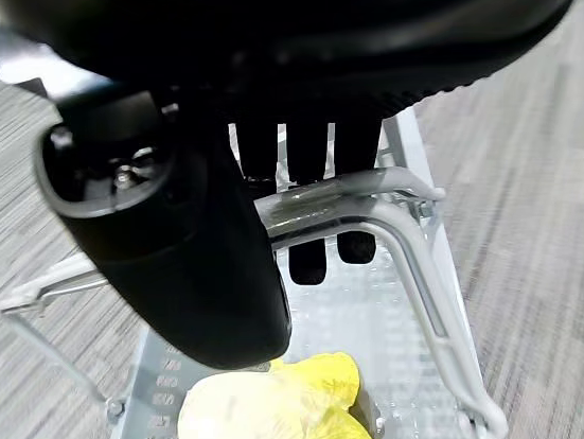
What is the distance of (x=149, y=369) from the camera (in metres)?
0.280

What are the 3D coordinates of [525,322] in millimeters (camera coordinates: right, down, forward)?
(426, 189, 595)

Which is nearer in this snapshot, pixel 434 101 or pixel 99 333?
pixel 99 333

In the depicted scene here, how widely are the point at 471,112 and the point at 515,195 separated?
1.141 ft

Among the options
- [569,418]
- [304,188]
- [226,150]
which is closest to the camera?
[226,150]

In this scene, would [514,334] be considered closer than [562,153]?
Yes

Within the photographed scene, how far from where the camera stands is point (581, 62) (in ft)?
3.318

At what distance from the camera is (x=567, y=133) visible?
0.854m

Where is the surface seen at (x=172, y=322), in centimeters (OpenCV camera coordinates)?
(-2.7, 2.3, 7.0)

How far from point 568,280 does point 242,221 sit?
2.572 feet

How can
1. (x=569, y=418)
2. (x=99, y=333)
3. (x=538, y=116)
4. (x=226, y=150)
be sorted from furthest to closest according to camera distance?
1. (x=538, y=116)
2. (x=99, y=333)
3. (x=569, y=418)
4. (x=226, y=150)

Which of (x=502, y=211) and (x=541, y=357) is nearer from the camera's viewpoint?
(x=541, y=357)

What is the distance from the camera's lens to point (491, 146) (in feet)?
2.902

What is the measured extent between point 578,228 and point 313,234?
2.753 ft

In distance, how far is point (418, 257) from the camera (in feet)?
0.311

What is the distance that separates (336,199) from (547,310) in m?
0.705

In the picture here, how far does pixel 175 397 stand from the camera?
11.52 inches

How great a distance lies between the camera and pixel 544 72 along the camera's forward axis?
102.0 cm

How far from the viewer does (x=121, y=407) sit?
0.834 feet

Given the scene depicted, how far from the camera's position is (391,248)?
9.5cm

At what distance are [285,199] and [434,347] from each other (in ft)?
0.262

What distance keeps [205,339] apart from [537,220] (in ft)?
2.795

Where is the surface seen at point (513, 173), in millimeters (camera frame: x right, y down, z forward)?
(551, -115, 812)
